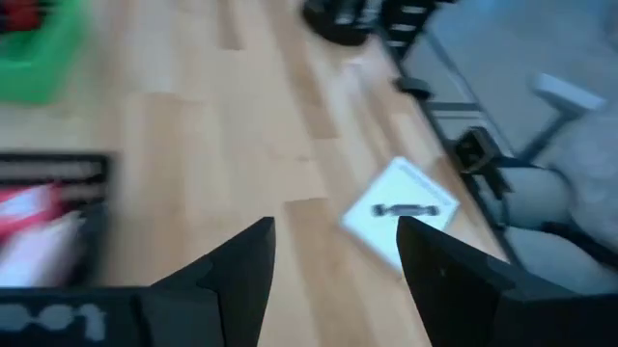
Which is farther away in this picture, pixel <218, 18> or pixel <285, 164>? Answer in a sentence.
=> In this photo, of pixel <218, 18> and pixel <285, 164>, the more distant one is pixel <218, 18>.
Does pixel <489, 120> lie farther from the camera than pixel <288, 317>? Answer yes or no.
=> yes
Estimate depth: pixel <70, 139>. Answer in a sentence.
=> Seen from the camera, pixel <70, 139> lies at a depth of 0.283m.
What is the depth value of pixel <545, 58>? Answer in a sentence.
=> Seen from the camera, pixel <545, 58> lies at a depth of 2.117m.
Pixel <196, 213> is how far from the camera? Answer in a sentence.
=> Pixel <196, 213> appears at a camera distance of 0.280m.
